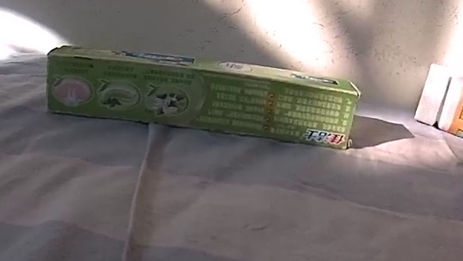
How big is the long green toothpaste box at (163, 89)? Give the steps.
Physical size ≈ 19.7 cm
Edge pixels: (47, 74), (353, 114)
Size in pixels = √((353 - 47)² + (114 - 74)²) = 309 px
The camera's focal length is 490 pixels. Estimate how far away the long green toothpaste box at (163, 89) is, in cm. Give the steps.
Depth = focal length × physical size / size in pixels = 490 × 19.7 / 309 = 31.2 cm
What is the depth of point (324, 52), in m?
0.395
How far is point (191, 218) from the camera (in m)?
0.226
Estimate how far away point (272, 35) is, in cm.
39.0
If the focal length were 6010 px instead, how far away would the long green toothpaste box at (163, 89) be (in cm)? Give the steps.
Depth = focal length × physical size / size in pixels = 6010 × 19.7 / 309 = 383.2 cm
